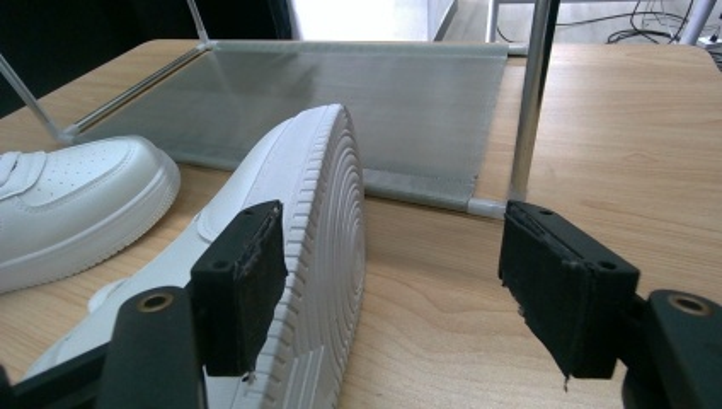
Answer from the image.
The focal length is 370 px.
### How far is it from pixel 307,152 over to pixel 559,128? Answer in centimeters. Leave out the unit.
25.1

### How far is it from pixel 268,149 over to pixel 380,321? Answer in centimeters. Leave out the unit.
11.3

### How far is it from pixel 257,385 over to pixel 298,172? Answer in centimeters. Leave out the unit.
7.7

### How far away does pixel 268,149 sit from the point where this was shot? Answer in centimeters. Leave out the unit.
16.8

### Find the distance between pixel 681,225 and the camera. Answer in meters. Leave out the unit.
0.227

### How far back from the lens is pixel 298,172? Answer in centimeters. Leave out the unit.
14.5

